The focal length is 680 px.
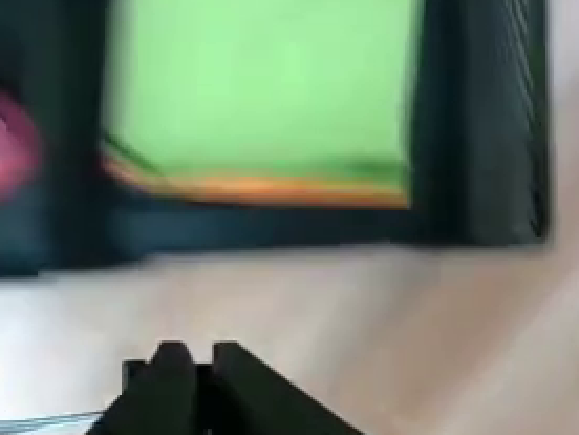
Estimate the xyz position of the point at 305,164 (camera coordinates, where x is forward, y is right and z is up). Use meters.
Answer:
(0.180, 0.003, 0.013)

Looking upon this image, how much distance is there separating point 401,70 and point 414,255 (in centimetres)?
5.0

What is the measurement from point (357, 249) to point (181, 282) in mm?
50

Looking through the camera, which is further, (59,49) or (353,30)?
(353,30)

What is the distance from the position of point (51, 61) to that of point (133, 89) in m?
0.02

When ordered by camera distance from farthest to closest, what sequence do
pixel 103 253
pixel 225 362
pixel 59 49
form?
pixel 103 253 → pixel 59 49 → pixel 225 362

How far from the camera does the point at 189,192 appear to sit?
17.8 cm

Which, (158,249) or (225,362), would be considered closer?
(225,362)

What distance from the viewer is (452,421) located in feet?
0.66

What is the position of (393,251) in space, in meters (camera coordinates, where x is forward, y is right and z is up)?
(0.197, 0.027, -0.009)

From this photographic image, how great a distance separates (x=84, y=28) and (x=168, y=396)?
11.7cm

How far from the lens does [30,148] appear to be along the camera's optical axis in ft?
0.56

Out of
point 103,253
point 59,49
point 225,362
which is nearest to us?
point 225,362

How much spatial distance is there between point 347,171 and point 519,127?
0.04 meters

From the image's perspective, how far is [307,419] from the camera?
0.08m

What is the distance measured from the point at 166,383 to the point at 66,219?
10.3 centimetres

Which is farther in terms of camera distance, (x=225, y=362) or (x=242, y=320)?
(x=242, y=320)

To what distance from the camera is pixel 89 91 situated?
0.17 m

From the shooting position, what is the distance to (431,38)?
0.609 feet

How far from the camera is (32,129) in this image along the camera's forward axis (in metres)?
0.17

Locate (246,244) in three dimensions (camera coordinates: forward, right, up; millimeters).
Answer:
(187, -12, -7)

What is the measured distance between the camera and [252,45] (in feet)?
0.59

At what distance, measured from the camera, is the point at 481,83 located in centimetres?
18.6
